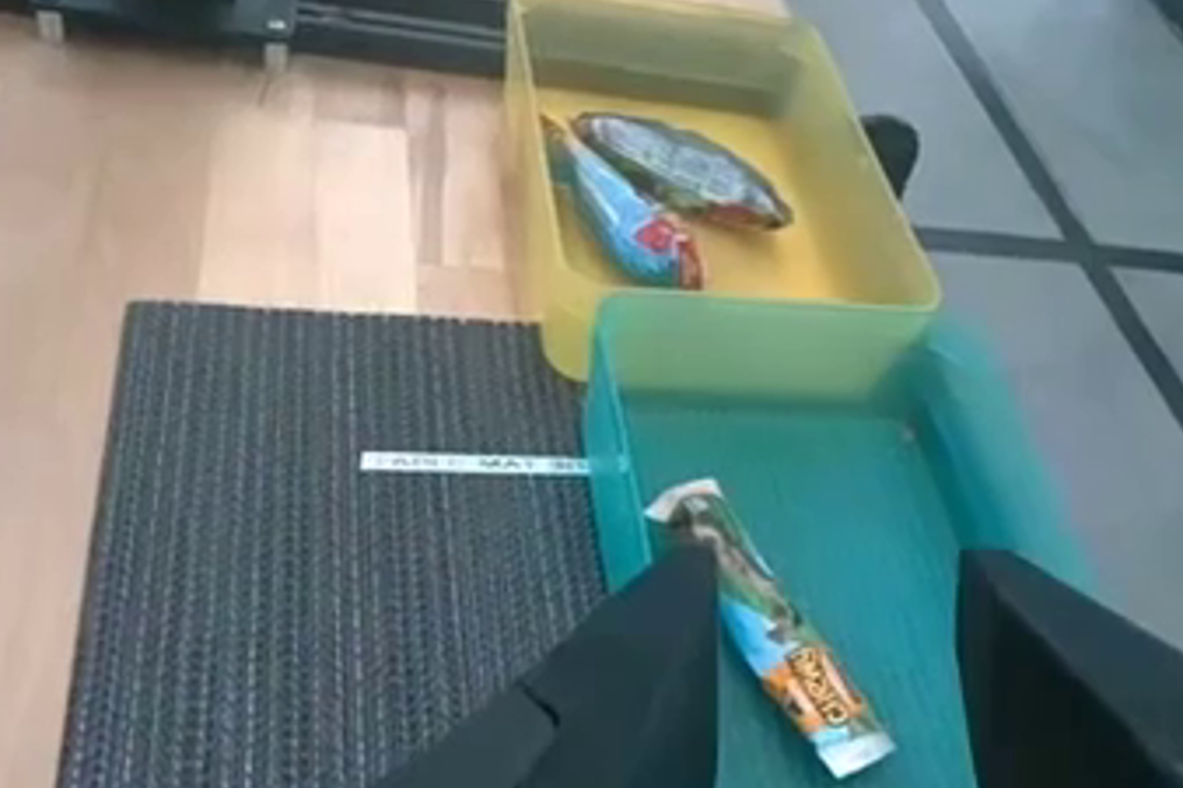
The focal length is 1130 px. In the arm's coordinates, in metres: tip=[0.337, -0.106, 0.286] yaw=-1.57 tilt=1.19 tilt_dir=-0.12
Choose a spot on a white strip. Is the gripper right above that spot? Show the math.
White strip: at (379, 460)
Going straight down, the gripper lands: below the picture
Offset right in the picture ≈ -0.081 m
Offset up in the picture ≈ 0.261 m
Picture right, in the arm's axes = (cos(yaw), sin(yaw)) = (cos(-1.57), sin(-1.57)) = (0.001, -1.000)
Picture up, in the arm's axes = (-sin(yaw), cos(yaw)) = (1.000, 0.001)
Move = offset right × picture right + offset up × picture up = -0.081 × (0.001, -1.000) + 0.261 × (1.000, 0.001) = (0.261, 0.081) m
Target = tip + move = (0.337, -0.106) + (0.261, 0.081) = (0.598, -0.025) m
Distance to move = √(0.261² + 0.081²) = 0.273 m
Lined up (within 0.02 m)? 0.273 ≥ 0.02, so no
